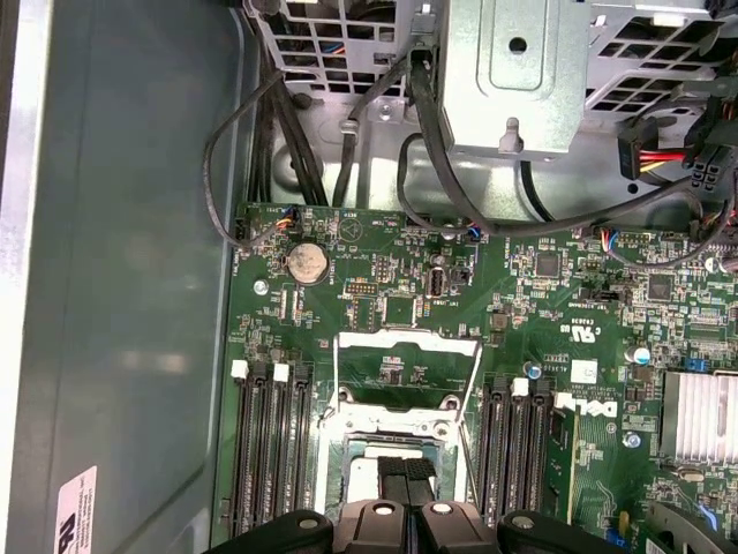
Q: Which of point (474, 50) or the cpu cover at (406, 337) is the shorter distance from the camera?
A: Point (474, 50)
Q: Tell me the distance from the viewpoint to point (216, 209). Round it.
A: 22 cm
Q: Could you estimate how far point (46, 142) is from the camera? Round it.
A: 10 cm
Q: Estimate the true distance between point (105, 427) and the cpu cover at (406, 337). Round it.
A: 14 cm
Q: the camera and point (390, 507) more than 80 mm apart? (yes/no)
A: Yes
